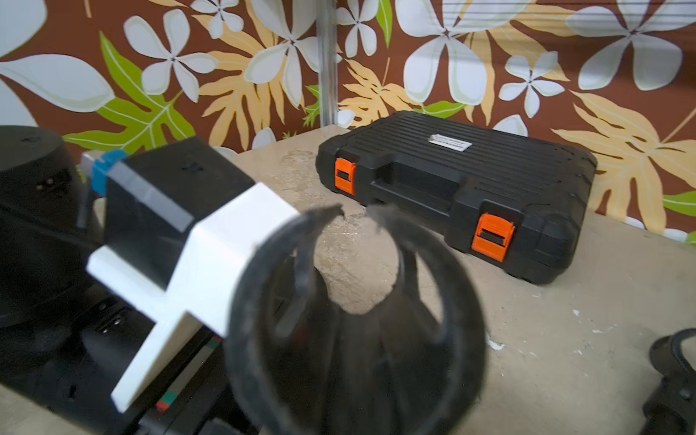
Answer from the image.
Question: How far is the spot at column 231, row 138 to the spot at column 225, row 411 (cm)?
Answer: Looks like 63.9 cm.

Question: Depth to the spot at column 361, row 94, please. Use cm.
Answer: Looks like 73.6 cm.

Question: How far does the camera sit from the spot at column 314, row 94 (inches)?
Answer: It's about 30.7 in away.

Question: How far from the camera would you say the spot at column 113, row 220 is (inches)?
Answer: Somewhere near 3.0 in.

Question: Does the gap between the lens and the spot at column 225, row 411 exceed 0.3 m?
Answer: No

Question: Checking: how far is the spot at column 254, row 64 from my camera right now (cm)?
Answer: I'd say 63.2 cm.

